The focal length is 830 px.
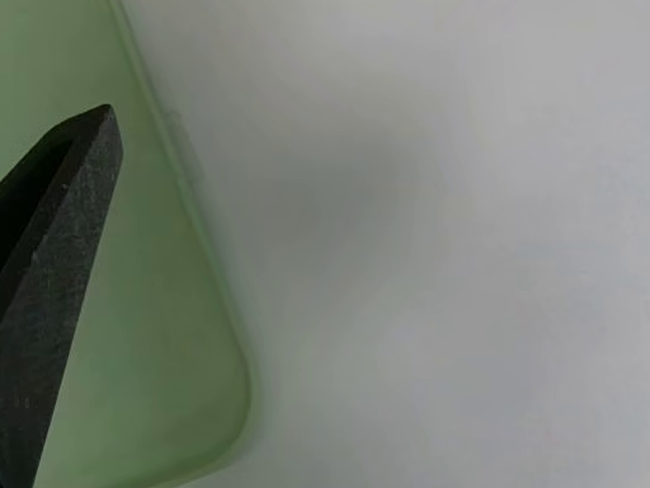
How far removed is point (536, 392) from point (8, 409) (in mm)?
260

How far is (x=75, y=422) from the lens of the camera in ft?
1.14

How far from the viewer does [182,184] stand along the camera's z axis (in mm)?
336

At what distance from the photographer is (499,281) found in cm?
31.4

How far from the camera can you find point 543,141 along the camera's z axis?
0.31m

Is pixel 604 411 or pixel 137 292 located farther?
pixel 137 292

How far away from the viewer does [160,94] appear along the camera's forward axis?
342 mm

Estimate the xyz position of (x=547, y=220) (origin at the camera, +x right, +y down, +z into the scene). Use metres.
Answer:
(0.085, -0.009, 0.311)

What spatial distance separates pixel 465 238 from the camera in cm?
31.7

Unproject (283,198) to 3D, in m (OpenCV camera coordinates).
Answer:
(-0.016, -0.019, 0.331)

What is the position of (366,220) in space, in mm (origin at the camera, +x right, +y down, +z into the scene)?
(16, -10, 325)

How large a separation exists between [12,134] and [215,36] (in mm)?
97

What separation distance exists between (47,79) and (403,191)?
0.16 meters

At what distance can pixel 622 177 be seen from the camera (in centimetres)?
30.5

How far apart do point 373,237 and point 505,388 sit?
0.08 metres

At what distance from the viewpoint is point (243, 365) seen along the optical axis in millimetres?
334

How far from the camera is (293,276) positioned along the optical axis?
13.03 inches

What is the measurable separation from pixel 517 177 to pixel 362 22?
0.287 feet
